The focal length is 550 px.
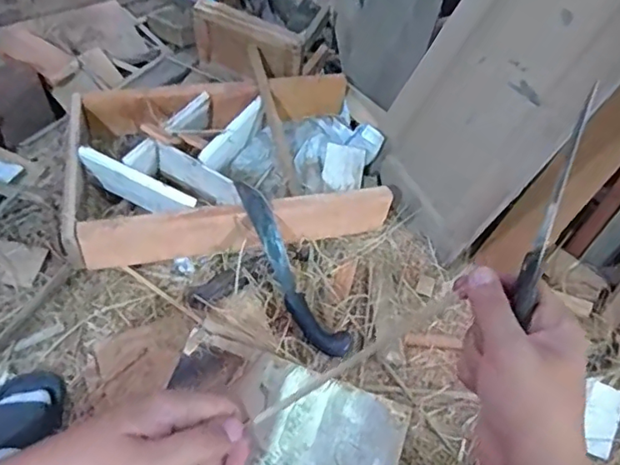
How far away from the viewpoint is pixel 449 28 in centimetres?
108.7

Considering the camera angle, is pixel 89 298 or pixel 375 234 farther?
pixel 375 234

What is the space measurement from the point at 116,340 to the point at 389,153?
2.222 feet

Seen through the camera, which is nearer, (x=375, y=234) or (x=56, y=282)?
(x=56, y=282)

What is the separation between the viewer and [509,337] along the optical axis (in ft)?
1.100

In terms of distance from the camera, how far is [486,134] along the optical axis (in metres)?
1.032

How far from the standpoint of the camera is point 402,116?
118.7 centimetres

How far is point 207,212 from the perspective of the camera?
3.331 feet

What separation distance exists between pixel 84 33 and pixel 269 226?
797 millimetres

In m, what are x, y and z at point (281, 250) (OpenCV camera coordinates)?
(-0.052, 0.033, 1.009)

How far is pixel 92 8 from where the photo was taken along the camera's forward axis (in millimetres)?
1443

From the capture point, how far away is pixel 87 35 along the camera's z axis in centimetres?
139.2

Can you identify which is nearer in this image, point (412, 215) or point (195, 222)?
point (195, 222)

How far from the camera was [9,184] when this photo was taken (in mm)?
1168

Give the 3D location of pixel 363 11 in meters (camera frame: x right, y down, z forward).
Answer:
(0.129, -0.530, 1.328)

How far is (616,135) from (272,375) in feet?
2.404

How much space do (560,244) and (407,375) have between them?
409 mm

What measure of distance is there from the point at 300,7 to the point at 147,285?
970 mm

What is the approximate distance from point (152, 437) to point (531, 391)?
217 mm

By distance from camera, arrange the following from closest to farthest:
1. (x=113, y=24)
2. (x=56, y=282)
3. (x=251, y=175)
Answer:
1. (x=56, y=282)
2. (x=251, y=175)
3. (x=113, y=24)

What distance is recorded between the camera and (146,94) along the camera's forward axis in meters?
1.194

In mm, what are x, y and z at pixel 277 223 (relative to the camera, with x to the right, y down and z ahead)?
(-59, -16, 1021)

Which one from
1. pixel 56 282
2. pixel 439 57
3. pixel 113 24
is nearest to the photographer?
pixel 56 282
